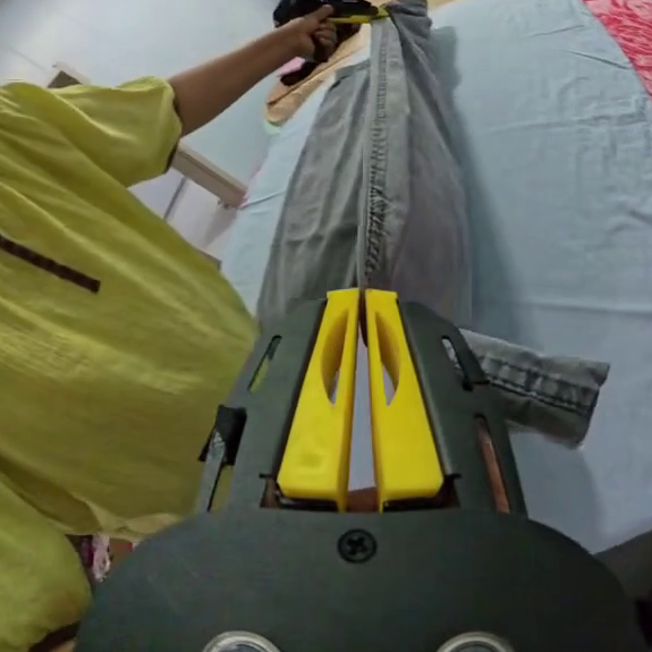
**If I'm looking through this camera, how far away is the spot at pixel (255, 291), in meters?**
0.939

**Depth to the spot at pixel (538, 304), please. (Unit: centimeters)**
40.1

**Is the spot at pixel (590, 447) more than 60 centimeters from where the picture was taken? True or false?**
false

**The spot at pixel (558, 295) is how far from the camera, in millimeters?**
382

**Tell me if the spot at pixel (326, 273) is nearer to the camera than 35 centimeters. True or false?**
false

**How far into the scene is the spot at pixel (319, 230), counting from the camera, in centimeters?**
80.6

